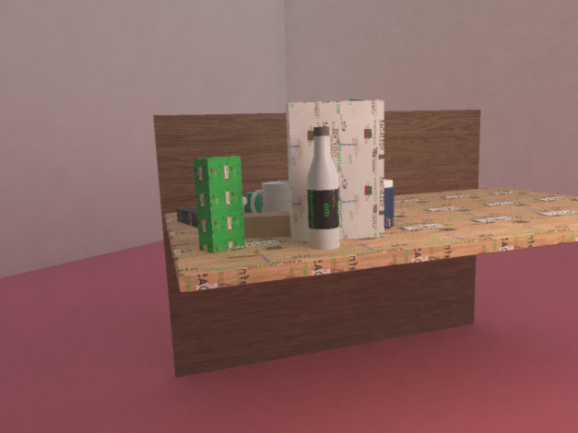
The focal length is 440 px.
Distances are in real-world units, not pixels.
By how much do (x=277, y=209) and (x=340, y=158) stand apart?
246 mm

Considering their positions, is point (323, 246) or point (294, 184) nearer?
point (323, 246)

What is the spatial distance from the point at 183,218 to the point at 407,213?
0.61 m

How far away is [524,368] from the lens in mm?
1579

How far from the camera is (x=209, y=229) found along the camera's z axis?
0.85 m

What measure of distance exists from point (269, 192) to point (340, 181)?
9.12 inches

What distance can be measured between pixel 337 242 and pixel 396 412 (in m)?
0.78

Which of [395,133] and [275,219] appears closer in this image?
[275,219]

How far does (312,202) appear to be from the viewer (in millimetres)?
837

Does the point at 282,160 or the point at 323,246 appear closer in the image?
the point at 323,246

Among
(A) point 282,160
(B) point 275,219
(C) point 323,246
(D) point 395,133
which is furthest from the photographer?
(D) point 395,133

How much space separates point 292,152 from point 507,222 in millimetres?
548

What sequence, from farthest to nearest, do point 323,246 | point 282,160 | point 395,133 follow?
point 395,133
point 282,160
point 323,246

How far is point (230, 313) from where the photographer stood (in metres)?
1.64

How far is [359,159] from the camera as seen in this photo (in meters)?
0.91

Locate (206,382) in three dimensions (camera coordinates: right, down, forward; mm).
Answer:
(-289, 586, 1566)

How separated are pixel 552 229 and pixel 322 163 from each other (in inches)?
20.86

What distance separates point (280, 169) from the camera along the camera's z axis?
1610 millimetres

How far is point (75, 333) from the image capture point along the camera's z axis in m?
2.04

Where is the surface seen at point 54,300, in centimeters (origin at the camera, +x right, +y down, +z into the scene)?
(-131.1, 47.2, 248.6)

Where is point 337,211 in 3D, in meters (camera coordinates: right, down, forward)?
(0.093, -0.010, 0.849)

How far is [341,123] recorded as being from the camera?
89.0 cm

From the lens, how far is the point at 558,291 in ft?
7.66
